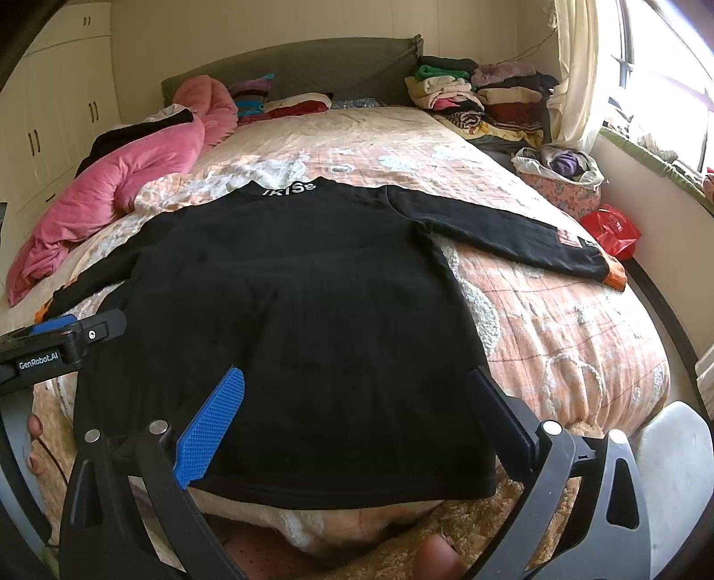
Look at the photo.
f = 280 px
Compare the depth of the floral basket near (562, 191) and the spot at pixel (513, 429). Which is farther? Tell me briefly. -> the floral basket near (562, 191)
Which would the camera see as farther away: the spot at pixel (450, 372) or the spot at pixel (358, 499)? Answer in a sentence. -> The spot at pixel (450, 372), it's more distant.
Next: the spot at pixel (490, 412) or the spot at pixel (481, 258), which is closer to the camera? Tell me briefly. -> Going with the spot at pixel (490, 412).
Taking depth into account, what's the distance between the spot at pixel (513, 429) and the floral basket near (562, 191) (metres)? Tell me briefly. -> roughly 1.526 metres
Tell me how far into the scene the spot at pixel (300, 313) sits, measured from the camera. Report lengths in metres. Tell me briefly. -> Maybe 0.244 metres.
